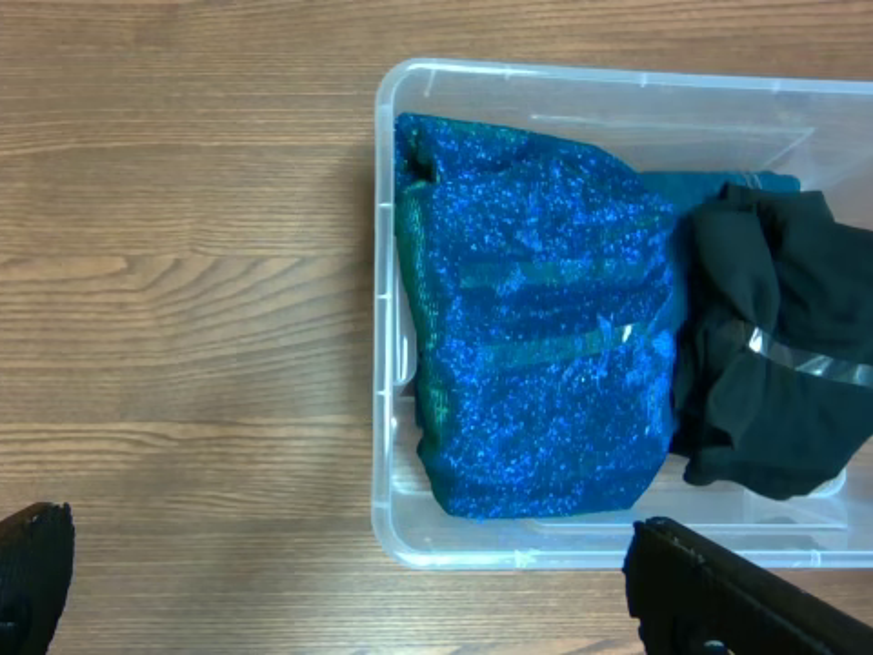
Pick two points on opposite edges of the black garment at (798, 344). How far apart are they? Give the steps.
Actual size: about 18.9 cm
Opposite edges: (785, 496), (811, 194)
Size in the image = sqrt((811 - 785)^2 + (496 - 194)^2) = 303 px
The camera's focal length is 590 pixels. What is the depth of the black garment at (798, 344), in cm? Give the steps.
Depth = focal length * actual size / size in the image = 590 * 18.9 / 303 = 36.8 cm
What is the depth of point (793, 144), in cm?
40.1
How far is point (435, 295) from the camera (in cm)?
31.8
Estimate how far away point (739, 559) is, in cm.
7.6
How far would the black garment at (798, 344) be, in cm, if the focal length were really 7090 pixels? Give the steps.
Depth = focal length * actual size / size in the image = 7090 * 18.9 / 303 = 442.2 cm
